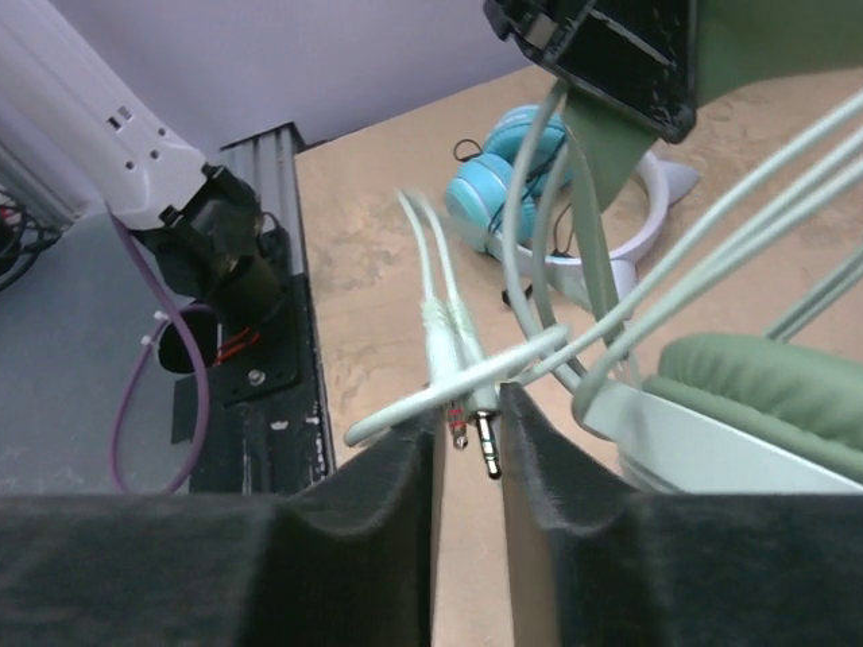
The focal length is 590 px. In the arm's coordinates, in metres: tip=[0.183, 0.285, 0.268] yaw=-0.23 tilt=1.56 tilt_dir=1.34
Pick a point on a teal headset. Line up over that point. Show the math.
Teal headset: pixel (473, 196)
Spot straight below the gripper: (577, 615)
Gap right in the image: about -0.045 m
Gap up in the image: about 0.300 m
Image right, in the arm's axes = (cos(yaw), sin(yaw)) = (cos(-0.23), sin(-0.23)) = (0.974, -0.228)
Image up, in the arm's axes = (-sin(yaw), cos(yaw)) = (0.228, 0.974)
Move = gap right * image right + gap up * image up = -0.045 * (0.974, -0.228) + 0.300 * (0.228, 0.974) = (0.025, 0.302) m
Goal = tip + move = (0.183, 0.285) + (0.025, 0.302) = (0.208, 0.587) m
Length of the move = sqrt(0.025^2 + 0.302^2) = 0.303 m
Lined up already (within 0.02 m)? 0.303 >= 0.02, so no
